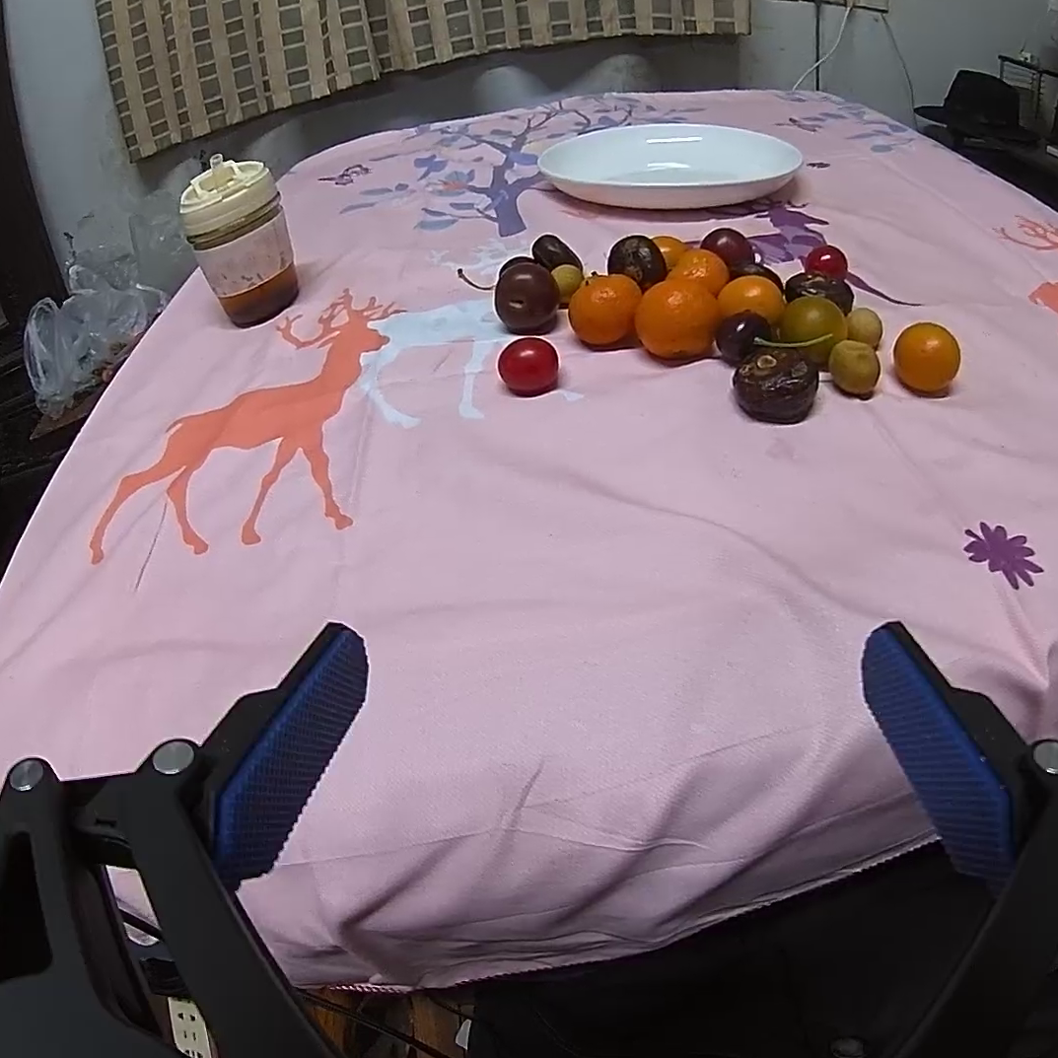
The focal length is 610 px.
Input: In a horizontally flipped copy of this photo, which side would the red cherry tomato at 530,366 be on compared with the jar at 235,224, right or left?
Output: left
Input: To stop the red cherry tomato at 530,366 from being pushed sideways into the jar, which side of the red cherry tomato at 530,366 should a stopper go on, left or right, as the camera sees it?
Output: left
